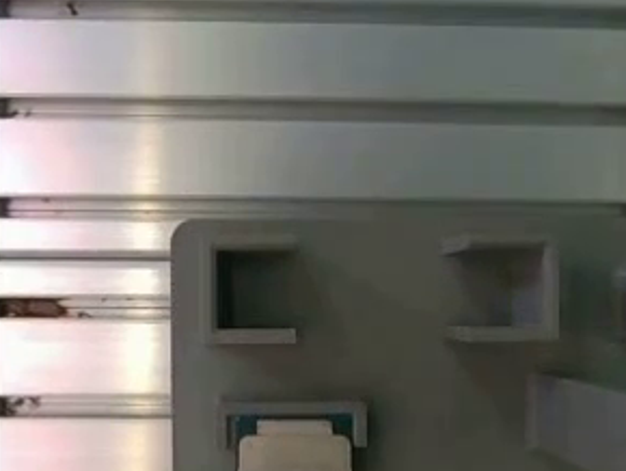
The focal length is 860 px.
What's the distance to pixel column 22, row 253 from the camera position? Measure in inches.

It's about 13.3 in away.

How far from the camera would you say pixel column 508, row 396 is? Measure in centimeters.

The depth is 33.9 cm.

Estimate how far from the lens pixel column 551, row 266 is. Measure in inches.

Looks like 12.0 in.

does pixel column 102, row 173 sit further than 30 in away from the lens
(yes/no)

No

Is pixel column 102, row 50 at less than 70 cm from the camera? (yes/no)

Yes

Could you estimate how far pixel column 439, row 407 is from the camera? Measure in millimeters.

About 337 mm from the camera.

